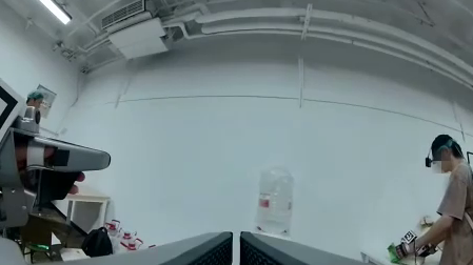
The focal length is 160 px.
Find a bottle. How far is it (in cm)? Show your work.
Position in the image: (274, 202)
Endpoints: (258, 198), (292, 202)
Span in pixels = √((292 - 258)² + (202 - 198)²) = 34 px
Real span ≈ 24.5 cm
Depth = focal length × real span / span in pixels = 160 × 24.5 / 34 = 115.3 cm
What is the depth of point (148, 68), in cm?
215.6
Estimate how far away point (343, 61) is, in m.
1.513
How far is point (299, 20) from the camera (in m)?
1.251
